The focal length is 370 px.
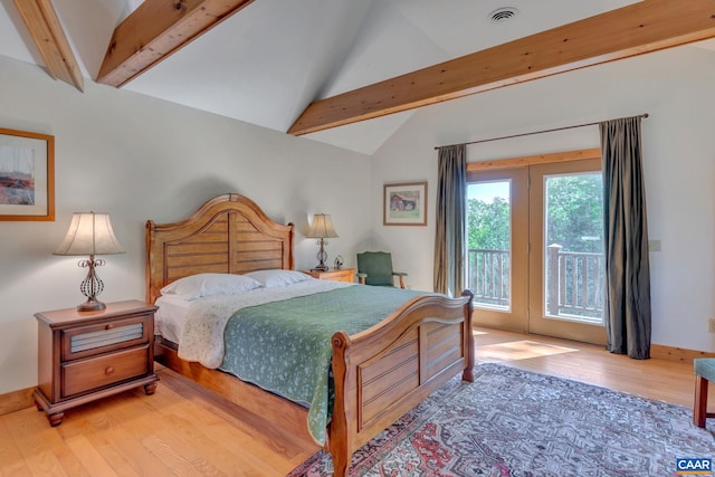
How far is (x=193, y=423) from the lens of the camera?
2.45 meters

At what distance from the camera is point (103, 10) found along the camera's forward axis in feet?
8.41

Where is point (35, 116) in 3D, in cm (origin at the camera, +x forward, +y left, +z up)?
(271, 239, 90)

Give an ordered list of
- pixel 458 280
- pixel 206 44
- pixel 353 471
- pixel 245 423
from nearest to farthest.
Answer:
pixel 353 471, pixel 245 423, pixel 206 44, pixel 458 280

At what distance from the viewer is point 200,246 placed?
364 centimetres

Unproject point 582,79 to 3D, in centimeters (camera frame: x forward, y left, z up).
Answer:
(400, -247, 174)

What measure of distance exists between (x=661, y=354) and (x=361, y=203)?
401 centimetres

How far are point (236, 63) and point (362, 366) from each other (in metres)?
2.93

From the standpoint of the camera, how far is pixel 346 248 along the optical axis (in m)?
5.51

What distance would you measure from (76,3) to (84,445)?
2866mm

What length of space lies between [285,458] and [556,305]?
361 centimetres

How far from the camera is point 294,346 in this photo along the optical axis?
205cm

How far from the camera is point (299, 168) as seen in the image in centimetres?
477

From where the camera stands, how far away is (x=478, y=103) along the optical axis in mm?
4746

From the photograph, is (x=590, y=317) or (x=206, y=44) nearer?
(x=206, y=44)

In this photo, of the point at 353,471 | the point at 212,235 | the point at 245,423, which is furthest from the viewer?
the point at 212,235

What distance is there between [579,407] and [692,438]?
23.9 inches

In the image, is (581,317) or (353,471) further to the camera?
(581,317)

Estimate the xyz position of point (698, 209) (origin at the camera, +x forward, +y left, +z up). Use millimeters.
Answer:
(3449, -3223, 274)

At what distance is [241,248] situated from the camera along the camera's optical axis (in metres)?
4.00

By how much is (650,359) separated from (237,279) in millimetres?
4123

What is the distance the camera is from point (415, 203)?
17.7 ft

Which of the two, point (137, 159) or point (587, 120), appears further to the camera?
point (587, 120)
